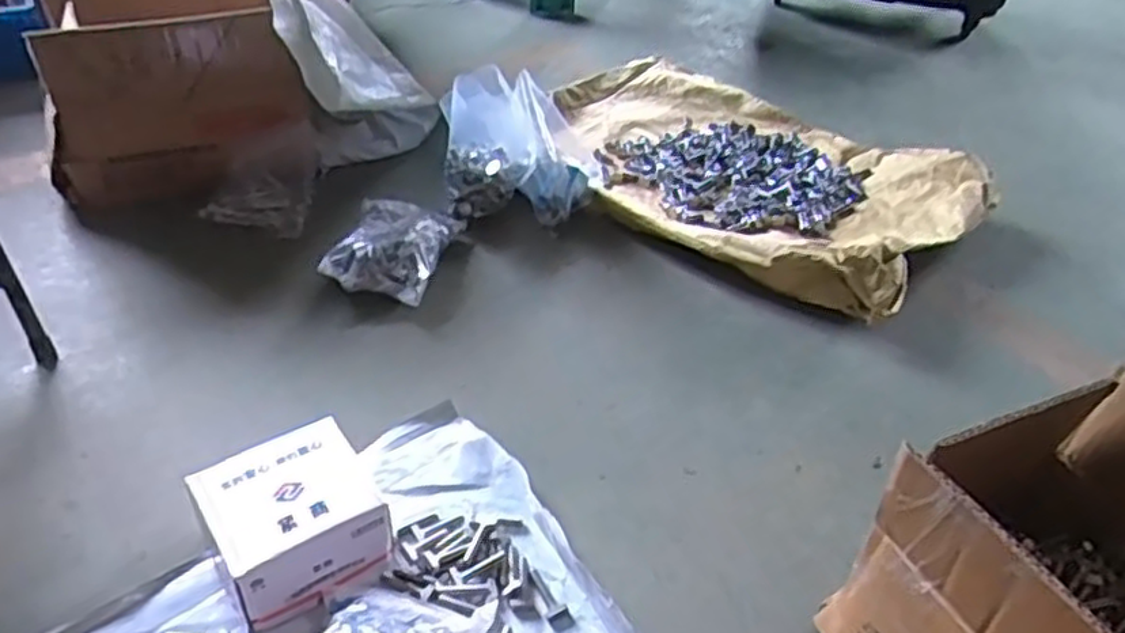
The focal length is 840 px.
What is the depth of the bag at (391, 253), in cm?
116.1
